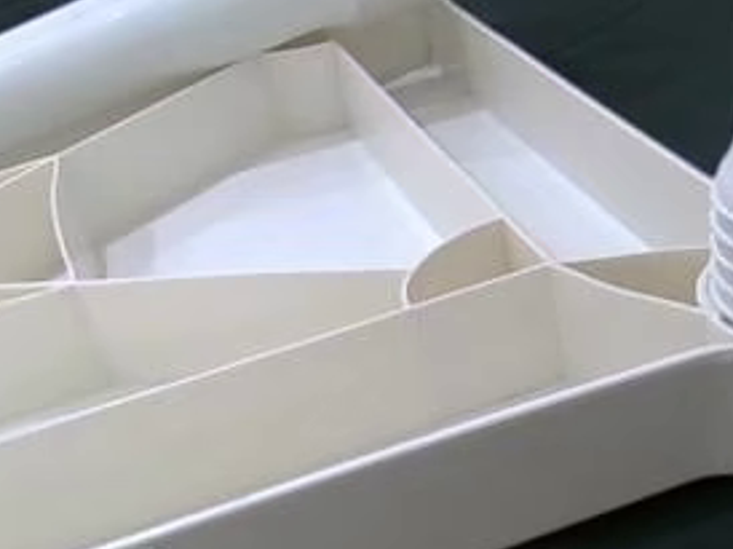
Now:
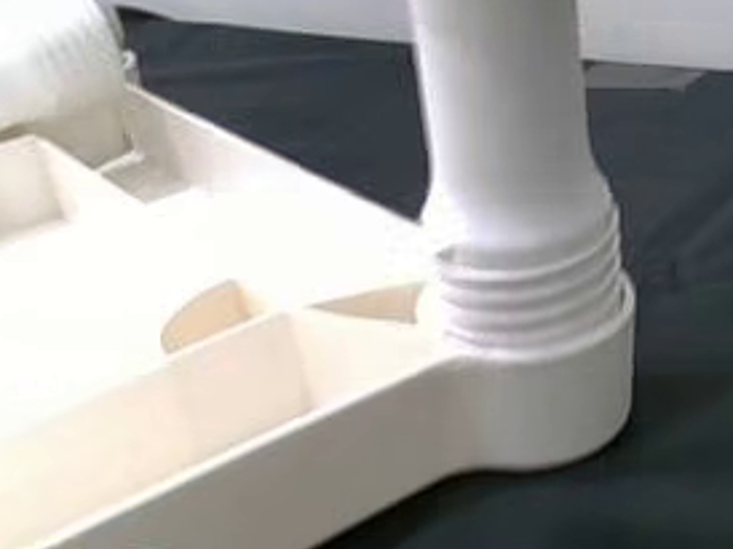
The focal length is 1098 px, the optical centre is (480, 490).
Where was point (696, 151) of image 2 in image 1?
out of view
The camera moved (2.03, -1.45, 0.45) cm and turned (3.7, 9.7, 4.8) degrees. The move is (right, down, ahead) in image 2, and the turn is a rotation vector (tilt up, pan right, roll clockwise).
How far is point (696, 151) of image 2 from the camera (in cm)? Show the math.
In image 1: out of view, so can't triangulate
Depth ~ 47.5 cm
